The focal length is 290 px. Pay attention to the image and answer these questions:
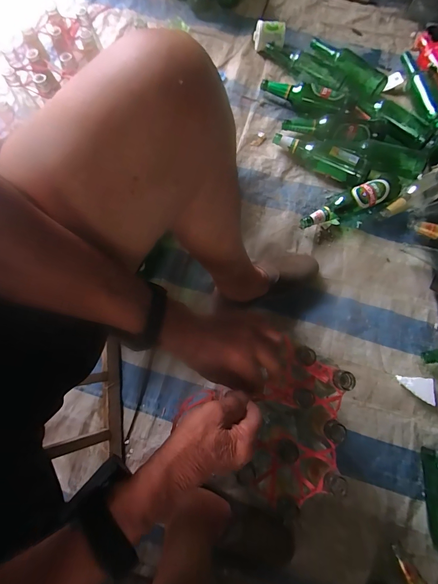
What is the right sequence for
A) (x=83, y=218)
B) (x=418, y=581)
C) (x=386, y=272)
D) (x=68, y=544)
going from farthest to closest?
1. (x=386, y=272)
2. (x=418, y=581)
3. (x=83, y=218)
4. (x=68, y=544)

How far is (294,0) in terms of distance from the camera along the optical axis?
1000 mm

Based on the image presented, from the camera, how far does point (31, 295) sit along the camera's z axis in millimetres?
262

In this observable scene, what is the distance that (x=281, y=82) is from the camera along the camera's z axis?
88.1 cm

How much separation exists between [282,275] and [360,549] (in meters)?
0.559

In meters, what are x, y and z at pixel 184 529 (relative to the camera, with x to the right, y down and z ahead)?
(-0.053, 0.369, 0.456)

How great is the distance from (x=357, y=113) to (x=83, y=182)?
89.2 centimetres

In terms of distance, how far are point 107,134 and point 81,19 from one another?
0.605 m

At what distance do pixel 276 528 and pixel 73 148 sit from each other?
0.701 metres

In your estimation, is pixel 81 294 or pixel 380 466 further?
pixel 380 466

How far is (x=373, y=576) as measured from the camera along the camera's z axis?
1.856ft

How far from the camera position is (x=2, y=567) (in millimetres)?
220

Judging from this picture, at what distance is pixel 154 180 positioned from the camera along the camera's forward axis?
28.6cm

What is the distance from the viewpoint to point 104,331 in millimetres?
363

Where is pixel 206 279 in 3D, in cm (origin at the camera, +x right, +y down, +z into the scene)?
(-3.1, -3.0, 71.7)

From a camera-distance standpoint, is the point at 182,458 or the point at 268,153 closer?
the point at 182,458

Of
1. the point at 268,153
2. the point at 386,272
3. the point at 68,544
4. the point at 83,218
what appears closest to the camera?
the point at 68,544

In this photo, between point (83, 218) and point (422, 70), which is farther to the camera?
point (422, 70)

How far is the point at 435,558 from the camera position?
0.571 meters

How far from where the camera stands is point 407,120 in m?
0.842

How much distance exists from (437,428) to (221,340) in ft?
2.026

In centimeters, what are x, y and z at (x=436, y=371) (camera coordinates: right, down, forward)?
(50.1, 18.4, 67.8)

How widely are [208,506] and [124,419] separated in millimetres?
241
